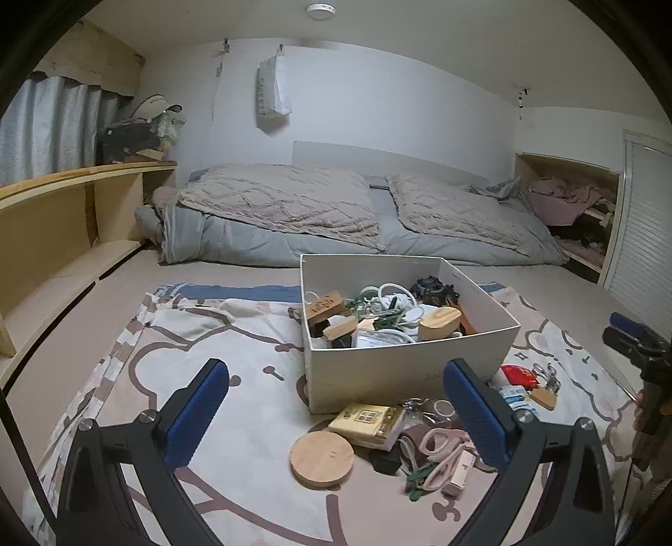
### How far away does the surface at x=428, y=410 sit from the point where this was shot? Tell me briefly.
Roughly 27.6 centimetres from the viewpoint.

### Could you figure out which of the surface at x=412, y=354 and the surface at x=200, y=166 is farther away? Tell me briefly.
I think the surface at x=200, y=166.

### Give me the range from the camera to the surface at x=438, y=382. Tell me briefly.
The camera is 31.3 centimetres from the surface at x=438, y=382.

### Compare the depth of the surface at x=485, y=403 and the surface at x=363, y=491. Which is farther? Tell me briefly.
That would be the surface at x=363, y=491.

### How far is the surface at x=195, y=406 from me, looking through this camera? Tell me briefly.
The depth is 7.6 centimetres.

